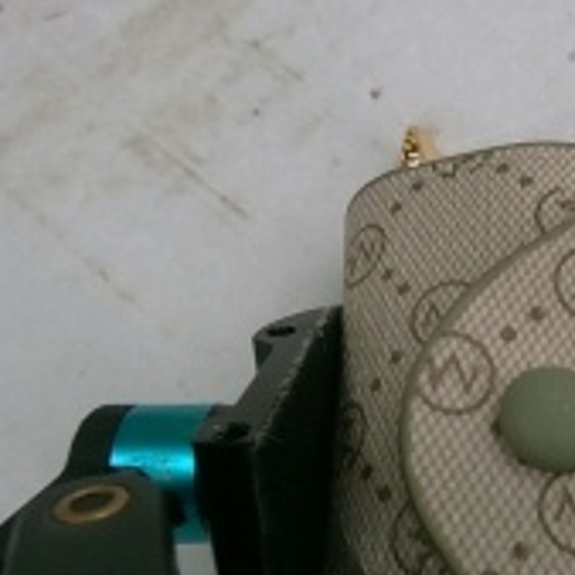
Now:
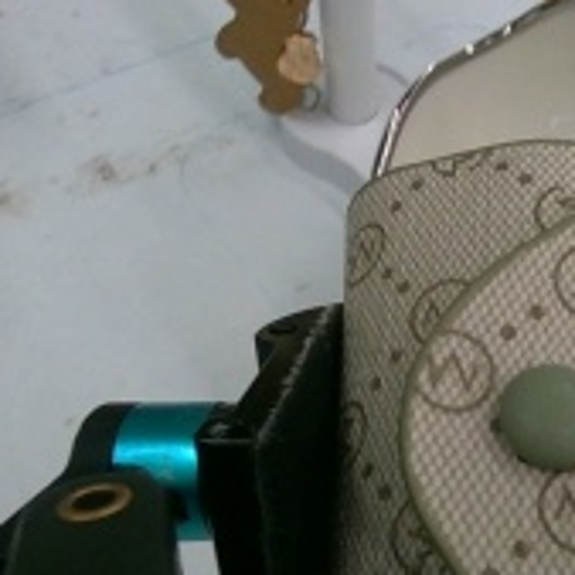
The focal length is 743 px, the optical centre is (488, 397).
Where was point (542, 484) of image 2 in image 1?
moved
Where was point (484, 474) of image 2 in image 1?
moved
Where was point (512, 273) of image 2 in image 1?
moved
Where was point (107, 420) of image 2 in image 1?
on the gripper
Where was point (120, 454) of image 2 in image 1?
on the gripper
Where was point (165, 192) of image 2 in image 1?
out of view
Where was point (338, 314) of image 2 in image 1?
on the gripper
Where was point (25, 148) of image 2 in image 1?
out of view
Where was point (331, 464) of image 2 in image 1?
on the gripper
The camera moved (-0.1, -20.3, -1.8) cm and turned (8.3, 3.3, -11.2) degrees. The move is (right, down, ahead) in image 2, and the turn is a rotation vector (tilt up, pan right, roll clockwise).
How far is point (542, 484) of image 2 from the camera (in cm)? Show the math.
In image 1: it moved, so can't triangulate
Depth ≈ 7.5 cm
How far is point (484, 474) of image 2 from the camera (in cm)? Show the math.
In image 1: it moved, so can't triangulate
Depth ≈ 7.5 cm
